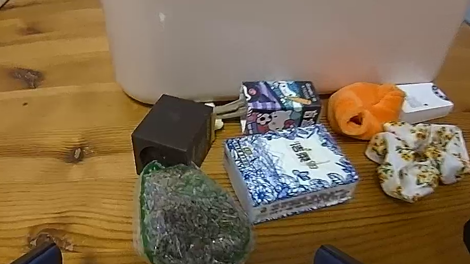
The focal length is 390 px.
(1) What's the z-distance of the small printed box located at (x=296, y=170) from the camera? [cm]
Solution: Around 19.4 cm.
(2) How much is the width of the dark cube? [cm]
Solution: Around 4.6 cm, I'd say.
